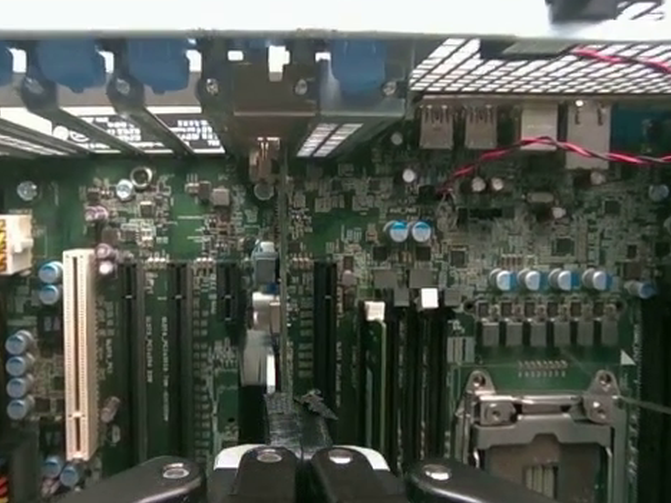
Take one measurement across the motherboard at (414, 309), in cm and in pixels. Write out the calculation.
True size ≈ 27.2 cm
Edge pixels: (9, 306), (640, 312)
Size in pixels = √((640 - 9)² + (312 - 306)²) = 631 px
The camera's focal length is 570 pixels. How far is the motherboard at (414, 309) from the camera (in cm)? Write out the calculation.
Distance from the camera = focal length × true size / size in pixels = 570 × 27.2 / 631 = 24.6 cm
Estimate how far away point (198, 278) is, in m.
0.24
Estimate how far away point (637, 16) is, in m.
0.09
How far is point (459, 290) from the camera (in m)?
0.24
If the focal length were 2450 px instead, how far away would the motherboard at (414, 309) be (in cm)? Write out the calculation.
Distance from the camera = focal length × true size / size in pixels = 2450 × 27.2 / 631 = 105.6 cm
